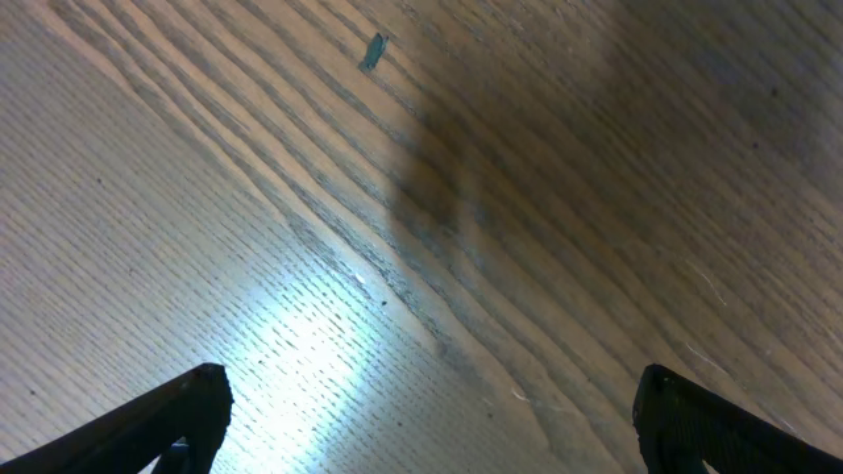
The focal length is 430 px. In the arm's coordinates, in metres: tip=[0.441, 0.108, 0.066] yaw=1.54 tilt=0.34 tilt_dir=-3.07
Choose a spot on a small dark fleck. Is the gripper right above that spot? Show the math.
Small dark fleck: pixel (378, 41)
Going straight down, the gripper lands at: (429, 296)
Error right in the image ~ -0.020 m
Error up in the image ~ 0.099 m
Image right, in the arm's axes = (cos(yaw), sin(yaw)) = (cos(1.54), sin(1.54)) = (0.031, 1.000)
Image up, in the arm's axes = (-sin(yaw), cos(yaw)) = (-1.000, 0.031)
Move = error right * image right + error up * image up = -0.020 * (0.031, 1.000) + 0.099 * (-1.000, 0.031) = (-0.100, -0.017) m
Goal = tip + move = (0.441, 0.108) + (-0.100, -0.017) = (0.341, 0.091) m
Length of the move = sqrt((-0.100)**2 + (-0.017)**2) = 0.101 m
Lined up (within 0.02 m)? 0.101 >= 0.02, so no
